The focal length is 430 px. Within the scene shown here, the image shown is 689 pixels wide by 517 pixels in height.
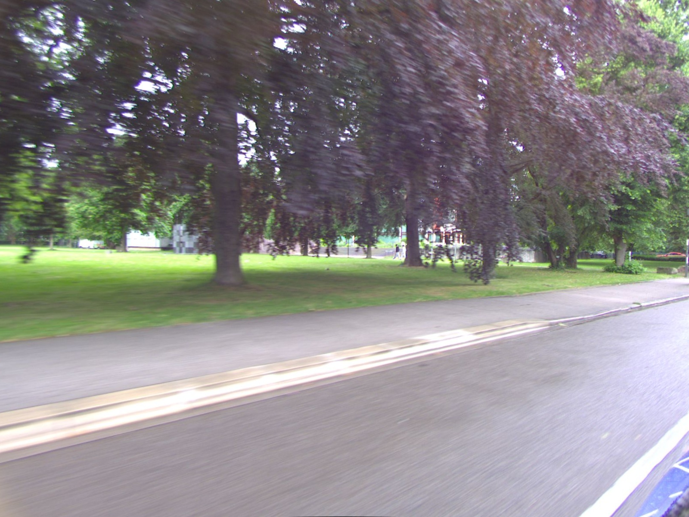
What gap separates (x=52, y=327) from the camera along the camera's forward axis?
6.43m

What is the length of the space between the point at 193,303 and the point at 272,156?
167 inches

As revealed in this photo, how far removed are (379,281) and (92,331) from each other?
1049 cm

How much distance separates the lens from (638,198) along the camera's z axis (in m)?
26.9

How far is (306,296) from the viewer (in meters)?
10.6

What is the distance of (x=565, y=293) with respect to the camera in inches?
594

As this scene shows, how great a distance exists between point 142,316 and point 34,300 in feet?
12.1

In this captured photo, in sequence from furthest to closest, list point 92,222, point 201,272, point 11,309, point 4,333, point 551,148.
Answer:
point 92,222, point 201,272, point 551,148, point 11,309, point 4,333

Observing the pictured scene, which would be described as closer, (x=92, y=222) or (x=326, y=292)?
(x=326, y=292)

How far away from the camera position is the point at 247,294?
10823mm

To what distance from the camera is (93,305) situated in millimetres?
8886

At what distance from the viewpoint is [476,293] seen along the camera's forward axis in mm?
13394

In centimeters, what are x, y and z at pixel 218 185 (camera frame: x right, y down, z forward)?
(-347, -192, 1170)

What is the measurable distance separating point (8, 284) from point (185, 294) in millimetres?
6981

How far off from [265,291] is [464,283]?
7.90m

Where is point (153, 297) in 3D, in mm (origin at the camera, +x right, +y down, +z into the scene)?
(-4444, 879, 9963)

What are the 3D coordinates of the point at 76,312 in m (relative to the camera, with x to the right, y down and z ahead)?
(-5.03, 0.97, 8.03)

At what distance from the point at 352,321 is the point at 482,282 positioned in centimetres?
1049

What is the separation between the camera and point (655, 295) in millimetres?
15977

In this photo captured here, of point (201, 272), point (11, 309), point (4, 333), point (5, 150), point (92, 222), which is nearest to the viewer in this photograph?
point (4, 333)

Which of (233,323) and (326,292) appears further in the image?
(326,292)

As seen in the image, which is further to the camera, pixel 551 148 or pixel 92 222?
pixel 92 222

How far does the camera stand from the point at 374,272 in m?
20.8
